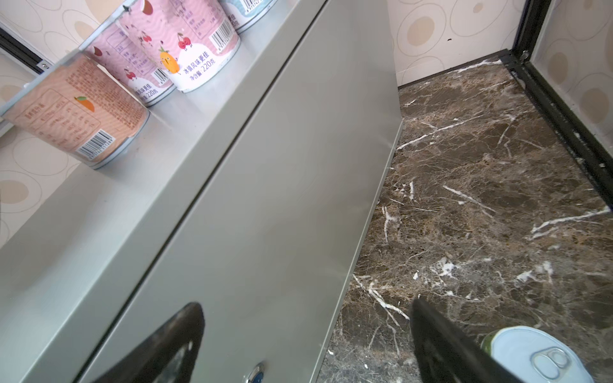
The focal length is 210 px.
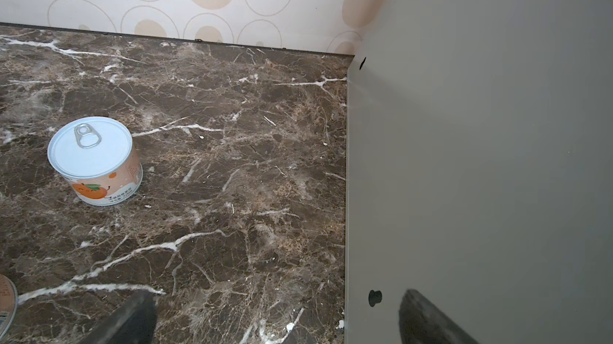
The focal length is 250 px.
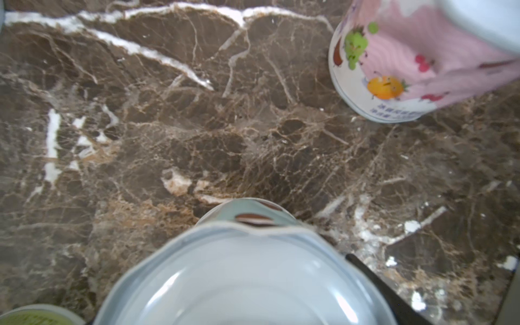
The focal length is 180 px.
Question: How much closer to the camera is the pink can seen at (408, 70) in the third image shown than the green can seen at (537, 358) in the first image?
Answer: 14.3 cm

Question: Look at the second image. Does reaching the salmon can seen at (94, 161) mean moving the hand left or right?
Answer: Left

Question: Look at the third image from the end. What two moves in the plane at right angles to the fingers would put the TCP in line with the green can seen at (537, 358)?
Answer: Right by 23.7 cm and down by 15.4 cm

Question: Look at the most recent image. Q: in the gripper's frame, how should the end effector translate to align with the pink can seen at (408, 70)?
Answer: Right by 6.2 cm and up by 8.6 cm

